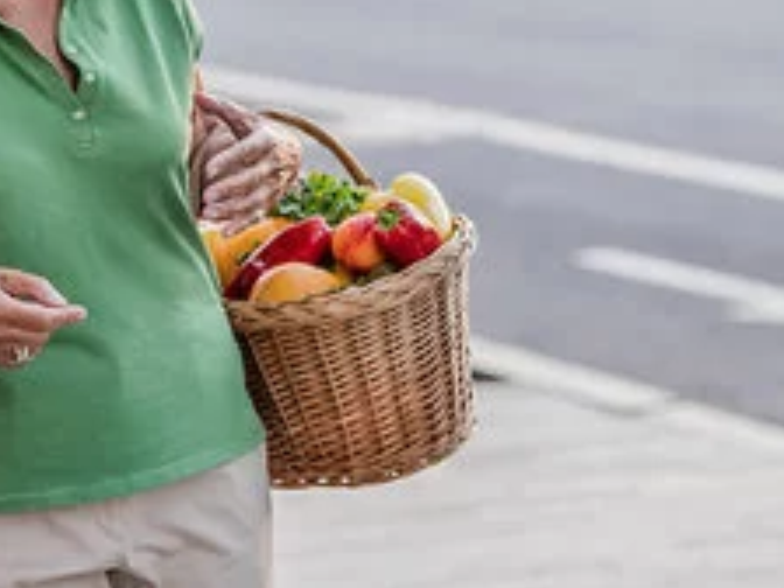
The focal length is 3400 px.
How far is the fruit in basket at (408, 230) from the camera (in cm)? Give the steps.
Endpoints: (378, 211), (425, 259)
True size ~ 8.1 cm
Apparent size = sqrt((425 - 378)**2 + (259 - 211)**2) = 67 px
Depth = focal length * true size / apparent size = 3400 * 8.1 / 67 = 411.0 cm
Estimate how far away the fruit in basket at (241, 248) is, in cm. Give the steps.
Endpoints: (285, 218), (221, 286)
True size ~ 11.4 cm
Apparent size = sqrt((285 - 221)**2 + (286 - 218)**2) = 93 px
Depth = focal length * true size / apparent size = 3400 * 11.4 / 93 = 416.8 cm
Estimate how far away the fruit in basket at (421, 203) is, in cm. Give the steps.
Endpoints: (394, 178), (452, 228)
True size ~ 9.7 cm
Apparent size = sqrt((452 - 394)**2 + (228 - 178)**2) = 77 px
Depth = focal length * true size / apparent size = 3400 * 9.7 / 77 = 428.3 cm
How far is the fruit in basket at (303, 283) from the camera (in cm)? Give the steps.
Endpoints: (248, 299), (346, 283)
True size ~ 11.5 cm
Apparent size = sqrt((346 - 248)**2 + (299 - 283)**2) = 99 px
Depth = focal length * true size / apparent size = 3400 * 11.5 / 99 = 394.9 cm
